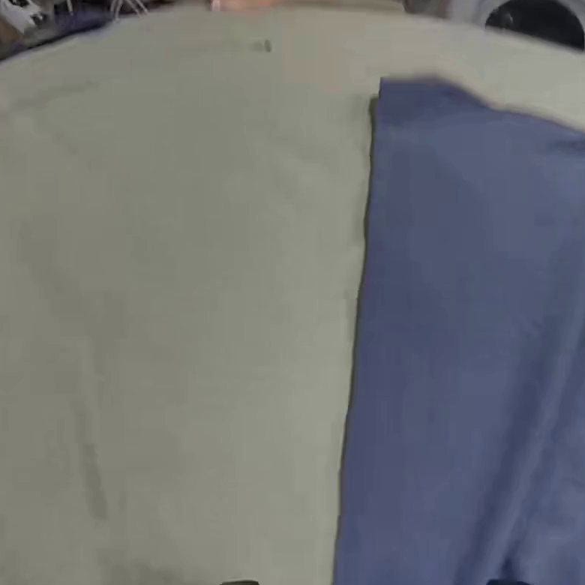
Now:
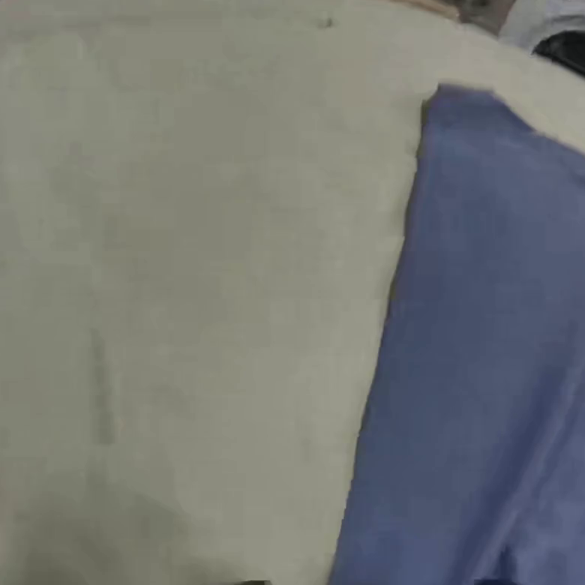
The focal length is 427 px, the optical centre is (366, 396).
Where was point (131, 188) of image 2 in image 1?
[95, 251]
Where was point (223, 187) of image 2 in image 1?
[180, 231]
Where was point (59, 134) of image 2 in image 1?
[22, 212]
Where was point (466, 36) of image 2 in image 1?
[410, 25]
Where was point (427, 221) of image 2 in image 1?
[390, 221]
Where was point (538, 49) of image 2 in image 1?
[489, 23]
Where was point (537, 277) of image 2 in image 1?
[513, 253]
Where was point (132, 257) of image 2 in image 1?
[104, 318]
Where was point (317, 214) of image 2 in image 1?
[276, 238]
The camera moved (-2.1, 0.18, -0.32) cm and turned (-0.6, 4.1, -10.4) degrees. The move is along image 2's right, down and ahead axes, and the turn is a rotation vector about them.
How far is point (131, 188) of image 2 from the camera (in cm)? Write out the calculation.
Same point in image 1: (95, 251)
Lens distortion: too large to triangulate
Estimated depth ≈ 18.8 cm
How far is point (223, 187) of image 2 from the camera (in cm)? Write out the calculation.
Same point in image 1: (180, 231)
Lens distortion: too large to triangulate
Estimated depth ≈ 20.5 cm
